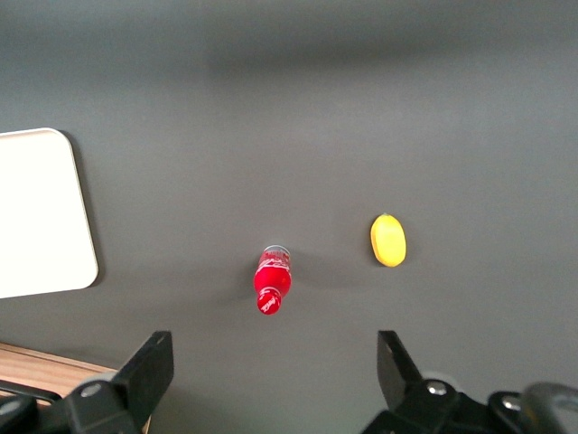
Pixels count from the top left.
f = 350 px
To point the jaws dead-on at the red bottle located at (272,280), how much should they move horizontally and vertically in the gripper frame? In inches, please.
Left by 0.7in; down by 2.6in

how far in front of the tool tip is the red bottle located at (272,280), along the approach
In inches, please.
Around 11.5in

